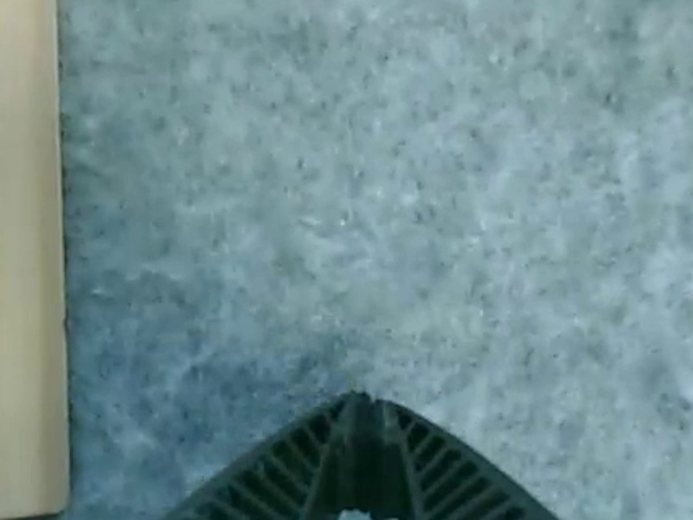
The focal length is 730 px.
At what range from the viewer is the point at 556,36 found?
0.487 ft

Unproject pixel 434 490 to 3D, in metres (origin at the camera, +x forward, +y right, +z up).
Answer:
(0.099, 0.012, -0.032)

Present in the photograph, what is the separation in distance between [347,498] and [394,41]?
9.3 cm

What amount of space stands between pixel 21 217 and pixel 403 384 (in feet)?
0.271

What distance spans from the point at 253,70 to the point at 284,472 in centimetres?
9.0

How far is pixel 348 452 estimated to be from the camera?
111 millimetres

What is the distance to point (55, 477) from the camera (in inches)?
5.60

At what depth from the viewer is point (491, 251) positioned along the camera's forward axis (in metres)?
0.142

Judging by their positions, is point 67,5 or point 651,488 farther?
point 67,5

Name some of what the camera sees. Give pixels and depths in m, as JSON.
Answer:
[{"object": "worktop", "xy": [609, 132], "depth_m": 0.142}]

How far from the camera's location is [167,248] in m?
0.154

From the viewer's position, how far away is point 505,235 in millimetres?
142

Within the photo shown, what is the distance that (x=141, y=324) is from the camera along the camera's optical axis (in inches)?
5.97

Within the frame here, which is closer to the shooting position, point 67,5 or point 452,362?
point 452,362

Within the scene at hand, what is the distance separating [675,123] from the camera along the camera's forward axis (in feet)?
0.460

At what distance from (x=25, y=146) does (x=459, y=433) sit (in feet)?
0.341

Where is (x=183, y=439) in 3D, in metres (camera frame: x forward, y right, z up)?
(0.145, -0.031, -0.035)
